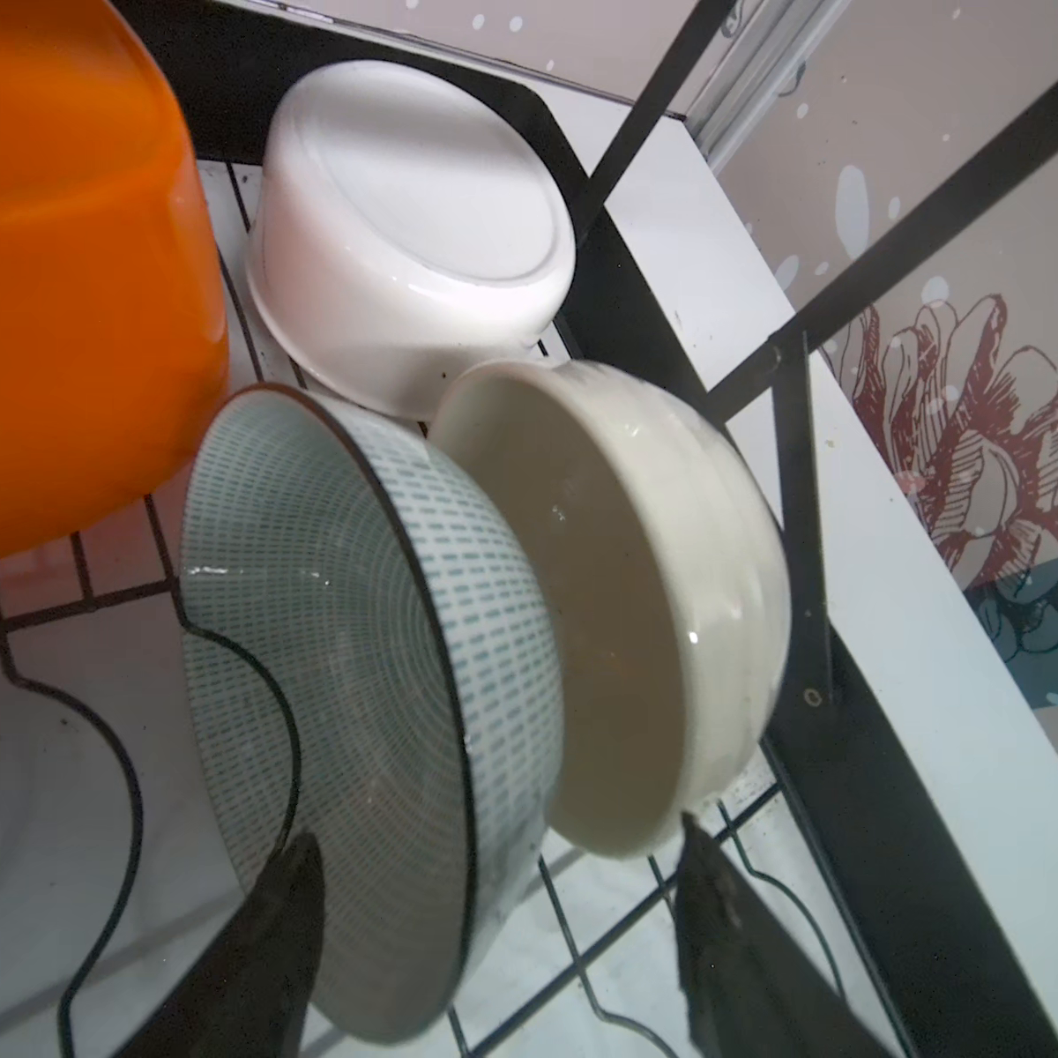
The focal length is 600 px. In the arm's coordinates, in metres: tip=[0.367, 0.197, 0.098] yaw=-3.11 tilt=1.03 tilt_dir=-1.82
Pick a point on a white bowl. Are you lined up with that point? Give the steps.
White bowl: pixel (412, 236)
Where the gripper would land if it went straight down: (499, 860)
Offset right in the picture ~ -0.019 m
Offset up in the picture ~ 0.147 m
Picture right, in the arm's axes = (cos(yaw), sin(yaw)) = (cos(-3.11), sin(-3.11)) = (-1.000, -0.032)
Picture up, in the arm's axes = (-sin(yaw), cos(yaw)) = (0.032, -1.000)
Move = offset right * picture right + offset up * picture up = -0.019 * (-1.000, -0.032) + 0.147 * (0.032, -1.000) = (0.024, -0.146) m
Target = tip + move = (0.367, 0.197) + (0.024, -0.146) = (0.391, 0.051) m
Distance to move = sqrt(0.024**2 + (-0.146)**2) = 0.148 m
Lined up (within 0.02 m)? 0.148 >= 0.02, so no
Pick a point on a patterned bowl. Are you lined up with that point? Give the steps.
Patterned bowl: pixel (447, 633)
Where the gripper would land if it went straight down: (499, 860)
Offset right in the picture ~ -0.019 m
Offset up in the picture ~ 0.025 m
Picture right, in the arm's axes = (cos(yaw), sin(yaw)) = (cos(-3.11), sin(-3.11)) = (-1.000, -0.032)
Picture up, in the arm's axes = (-sin(yaw), cos(yaw)) = (0.032, -1.000)
Move = offset right * picture right + offset up * picture up = -0.019 * (-1.000, -0.032) + 0.025 * (0.032, -1.000) = (0.020, -0.024) m
Target = tip + move = (0.367, 0.197) + (0.020, -0.024) = (0.387, 0.173) m
Distance to move = sqrt(0.020**2 + (-0.024)**2) = 0.031 m
Lined up (within 0.02 m)? 0.031 >= 0.02, so no
